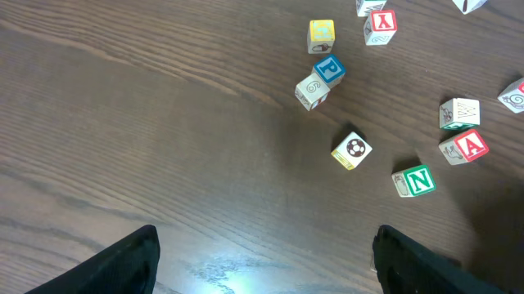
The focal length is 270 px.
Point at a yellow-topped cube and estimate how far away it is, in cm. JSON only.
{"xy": [321, 33], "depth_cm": 33.6}
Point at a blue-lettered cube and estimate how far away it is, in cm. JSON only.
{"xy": [330, 69], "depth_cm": 32.5}
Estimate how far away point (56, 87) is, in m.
0.368
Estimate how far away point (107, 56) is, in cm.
37.5
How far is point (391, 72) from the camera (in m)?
0.353
